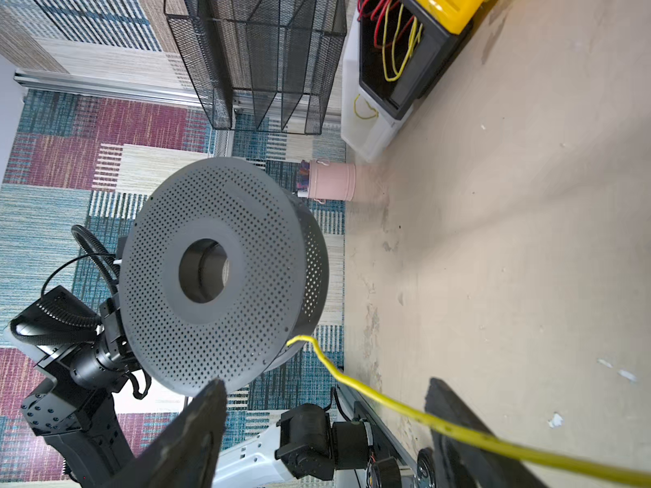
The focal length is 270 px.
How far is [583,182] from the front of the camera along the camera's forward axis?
15.1cm

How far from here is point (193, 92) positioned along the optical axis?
83.8 cm

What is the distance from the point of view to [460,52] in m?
0.27

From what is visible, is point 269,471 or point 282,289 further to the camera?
point 269,471

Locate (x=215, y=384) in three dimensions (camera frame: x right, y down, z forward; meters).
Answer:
(-0.036, 0.043, 0.090)

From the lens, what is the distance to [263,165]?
2.825 ft

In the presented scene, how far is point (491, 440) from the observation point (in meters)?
0.07

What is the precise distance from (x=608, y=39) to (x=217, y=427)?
246 millimetres

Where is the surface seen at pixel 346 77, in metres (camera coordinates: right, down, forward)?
(0.037, -0.271, 0.476)

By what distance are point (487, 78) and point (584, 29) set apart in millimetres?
79

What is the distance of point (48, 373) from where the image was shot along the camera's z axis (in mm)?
321

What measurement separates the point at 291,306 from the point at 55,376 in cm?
32.1

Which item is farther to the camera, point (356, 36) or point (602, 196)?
point (356, 36)

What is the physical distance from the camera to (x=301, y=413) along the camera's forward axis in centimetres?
45.4

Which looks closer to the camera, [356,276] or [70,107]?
[356,276]

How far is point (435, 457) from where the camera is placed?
0.294ft

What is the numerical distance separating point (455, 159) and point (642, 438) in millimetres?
217
